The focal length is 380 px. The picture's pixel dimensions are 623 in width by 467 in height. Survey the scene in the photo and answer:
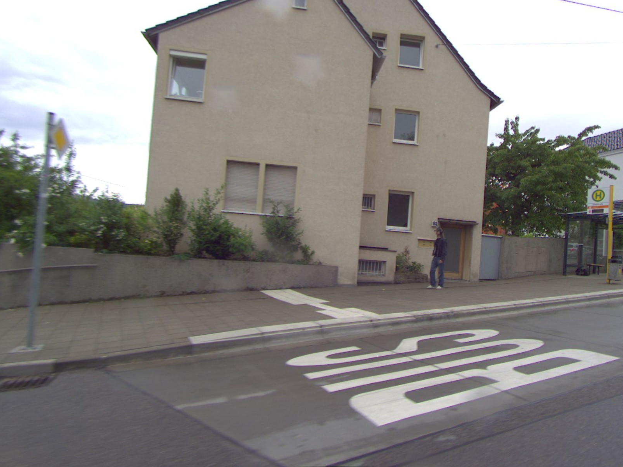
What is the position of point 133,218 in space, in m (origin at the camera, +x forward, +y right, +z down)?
(9.05, -4.03, -0.34)

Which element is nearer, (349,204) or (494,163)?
(349,204)

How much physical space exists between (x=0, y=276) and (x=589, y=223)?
23968 mm

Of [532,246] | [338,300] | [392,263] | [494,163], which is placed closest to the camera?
[338,300]

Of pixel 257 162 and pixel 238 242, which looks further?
pixel 257 162

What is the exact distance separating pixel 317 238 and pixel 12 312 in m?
7.24

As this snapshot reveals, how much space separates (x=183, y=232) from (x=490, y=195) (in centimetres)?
1595

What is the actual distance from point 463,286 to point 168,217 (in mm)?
8534

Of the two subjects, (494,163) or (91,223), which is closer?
(91,223)

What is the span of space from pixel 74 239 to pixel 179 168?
11.5 feet

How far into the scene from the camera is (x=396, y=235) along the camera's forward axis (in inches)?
561

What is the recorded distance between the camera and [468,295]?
9.21 meters

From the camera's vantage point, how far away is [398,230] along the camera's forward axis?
14.3 meters

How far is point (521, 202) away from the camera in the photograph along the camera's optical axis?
1898cm

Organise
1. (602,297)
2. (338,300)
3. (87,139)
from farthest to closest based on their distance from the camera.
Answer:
1. (602,297)
2. (338,300)
3. (87,139)

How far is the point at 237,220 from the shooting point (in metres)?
11.7

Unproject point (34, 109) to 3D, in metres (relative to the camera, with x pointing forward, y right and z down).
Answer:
(5.19, -3.53, -1.53)

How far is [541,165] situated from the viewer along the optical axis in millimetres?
17810

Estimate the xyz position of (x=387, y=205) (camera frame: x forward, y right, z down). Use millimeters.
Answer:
(16764, 3374, -1208)

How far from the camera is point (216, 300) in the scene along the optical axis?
883 centimetres

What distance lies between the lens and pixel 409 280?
12706 millimetres

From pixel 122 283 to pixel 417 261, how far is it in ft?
31.5

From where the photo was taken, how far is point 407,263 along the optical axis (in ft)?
45.4
